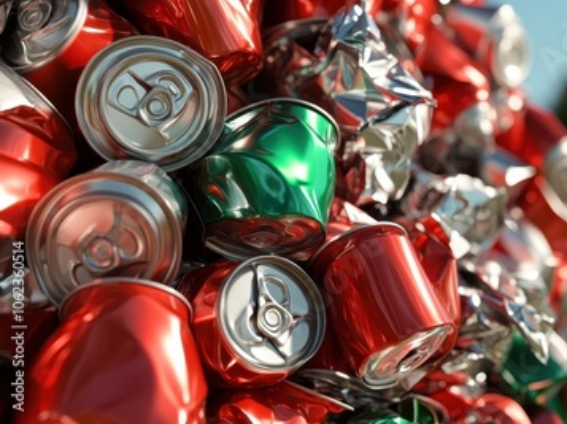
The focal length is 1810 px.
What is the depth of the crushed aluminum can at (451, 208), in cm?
83.1
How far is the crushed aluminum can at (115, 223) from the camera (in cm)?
67.9
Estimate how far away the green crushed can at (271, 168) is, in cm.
71.3
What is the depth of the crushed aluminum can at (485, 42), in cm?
94.6
